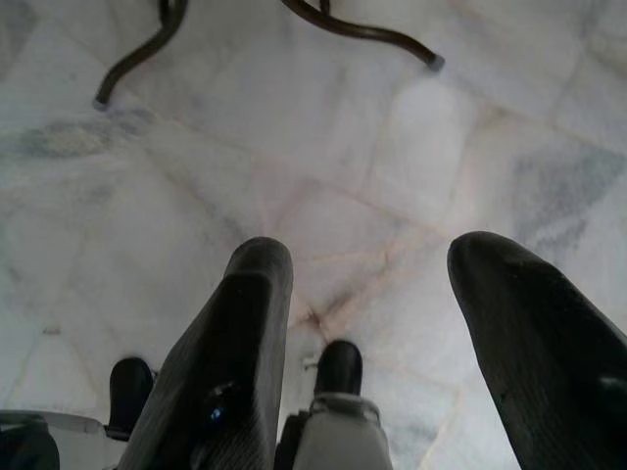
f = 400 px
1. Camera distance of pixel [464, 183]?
67.6 centimetres.
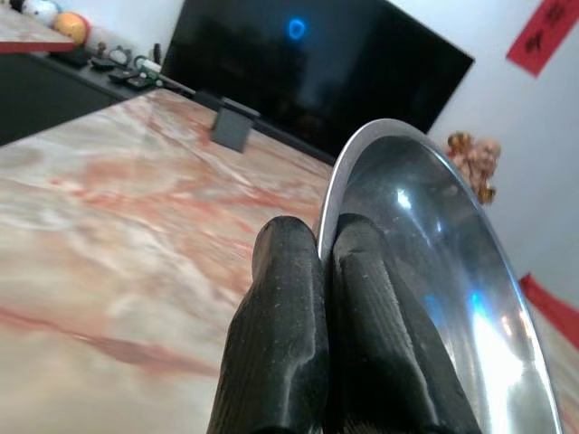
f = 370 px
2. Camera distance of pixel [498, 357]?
20.9 centimetres.
